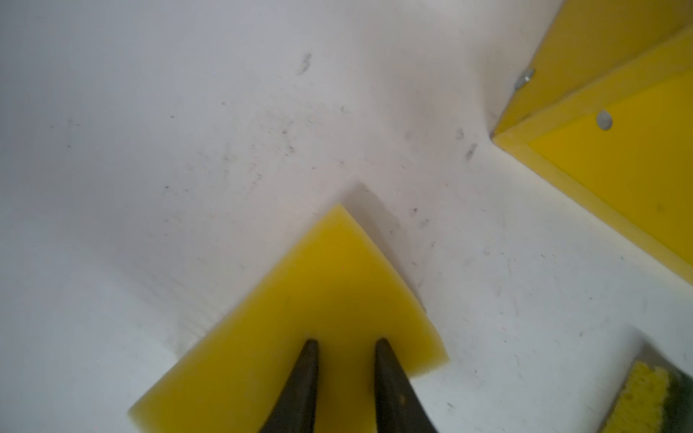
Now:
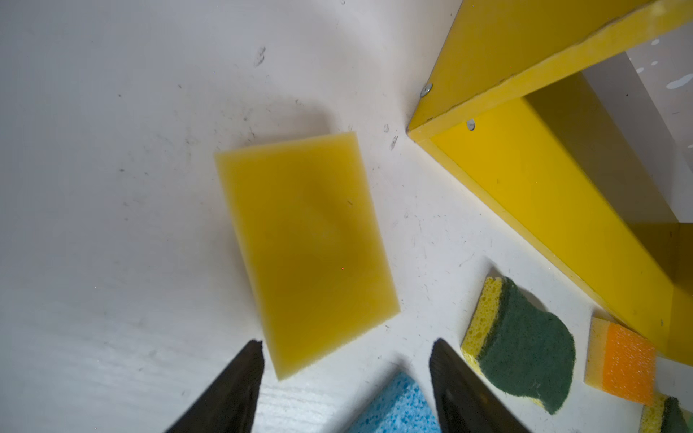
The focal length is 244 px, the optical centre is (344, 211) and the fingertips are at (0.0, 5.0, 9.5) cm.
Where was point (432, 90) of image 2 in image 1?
[533, 77]
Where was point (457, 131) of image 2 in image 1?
[575, 130]
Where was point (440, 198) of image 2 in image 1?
[545, 230]
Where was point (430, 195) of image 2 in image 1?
[527, 224]
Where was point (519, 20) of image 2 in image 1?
out of view
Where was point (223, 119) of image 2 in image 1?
[262, 133]
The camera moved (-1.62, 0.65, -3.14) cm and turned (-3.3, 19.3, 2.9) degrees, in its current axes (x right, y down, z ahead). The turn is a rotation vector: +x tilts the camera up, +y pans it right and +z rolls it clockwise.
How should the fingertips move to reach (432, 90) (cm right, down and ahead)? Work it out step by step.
Match in image 1: (533, 77)
Lens distortion: small, but non-square pixels can throw off triangulation
Estimated depth ≈ 17.5 cm
Right of the camera ≈ 6.3 cm
Down from the camera ≈ -8.2 cm
Offset = (right, down, depth) − fingertips = (6.3, -8.2, 17.5) − (0.0, 5.0, 9.5) = (6.3, -13.2, 8.0) cm
Would the fingertips close on that exact spot? no
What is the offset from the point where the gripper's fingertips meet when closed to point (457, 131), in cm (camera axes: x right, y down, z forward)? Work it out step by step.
Match in image 1: (575, 130)
Lens distortion: small
Without the rotation = (575, 130) rotated by (3.3, -19.3, -2.9) degrees = (452, 125)
Parallax in y = 125 − 131 = -6 px, too small to triangulate
Estimated depth ≈ 18.6 cm
Right of the camera ≈ 8.6 cm
Down from the camera ≈ -5.7 cm
Offset = (right, down, depth) − fingertips = (8.6, -5.7, 18.6) − (0.0, 5.0, 9.5) = (8.6, -10.7, 9.1) cm
Would the fingertips close on that exact spot? no
